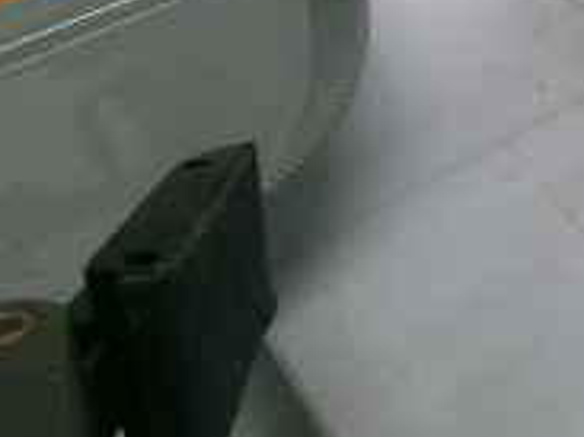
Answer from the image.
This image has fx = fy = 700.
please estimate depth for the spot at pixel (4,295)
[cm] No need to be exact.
19 cm
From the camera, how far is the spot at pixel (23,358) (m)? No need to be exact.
0.08 m
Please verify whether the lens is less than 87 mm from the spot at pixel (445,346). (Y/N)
N
